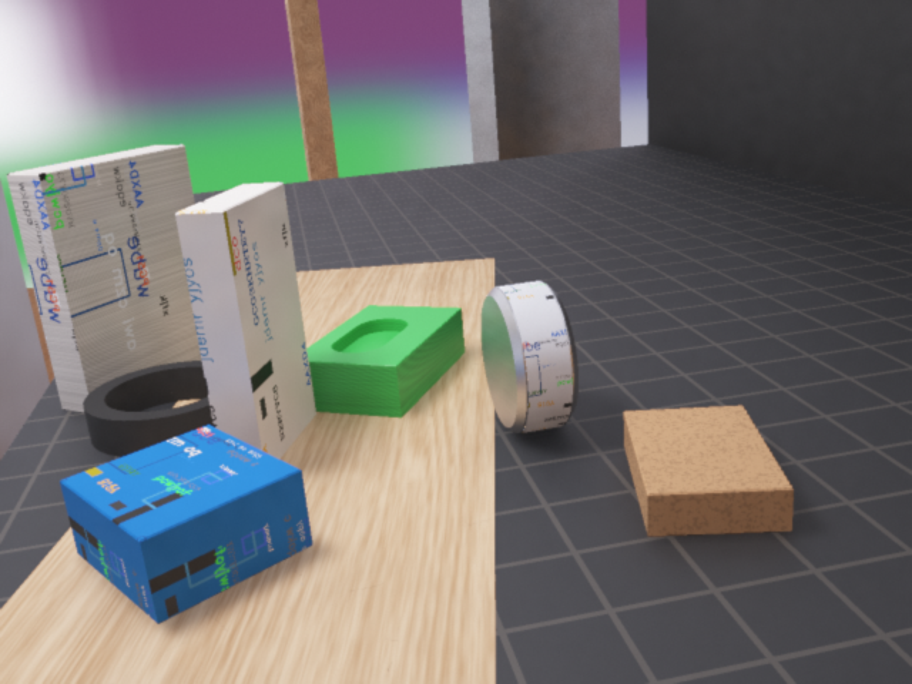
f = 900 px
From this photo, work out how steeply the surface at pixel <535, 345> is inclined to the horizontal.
62 degrees

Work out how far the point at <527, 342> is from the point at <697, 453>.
10.5 cm

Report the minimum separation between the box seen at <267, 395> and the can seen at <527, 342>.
10.9 cm

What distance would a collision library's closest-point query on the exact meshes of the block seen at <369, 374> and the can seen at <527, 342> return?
4.7 cm

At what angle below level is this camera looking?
19 degrees

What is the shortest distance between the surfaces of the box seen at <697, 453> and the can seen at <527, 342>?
2.6 cm

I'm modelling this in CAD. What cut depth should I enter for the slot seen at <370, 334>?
1.0 cm

